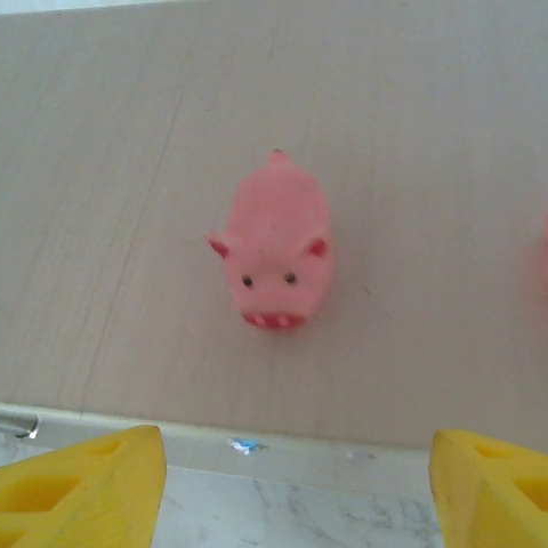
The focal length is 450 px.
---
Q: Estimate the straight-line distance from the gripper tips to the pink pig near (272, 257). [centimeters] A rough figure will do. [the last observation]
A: 5 centimeters.
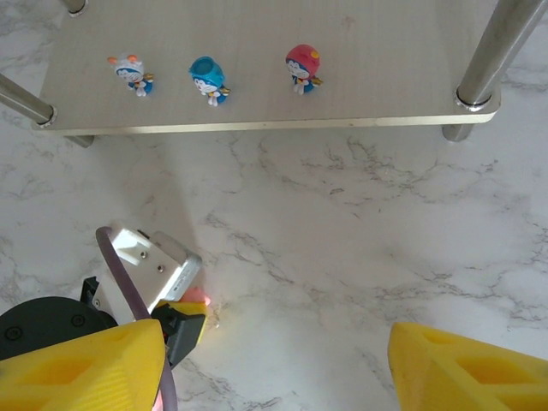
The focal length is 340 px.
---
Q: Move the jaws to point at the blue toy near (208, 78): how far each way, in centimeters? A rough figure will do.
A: 6 centimeters left and 5 centimeters up.
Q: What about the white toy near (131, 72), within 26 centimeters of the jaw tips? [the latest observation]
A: No.
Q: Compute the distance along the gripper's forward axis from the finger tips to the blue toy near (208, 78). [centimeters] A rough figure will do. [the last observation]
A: 26 centimeters.
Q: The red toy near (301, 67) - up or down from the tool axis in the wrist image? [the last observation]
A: Up.
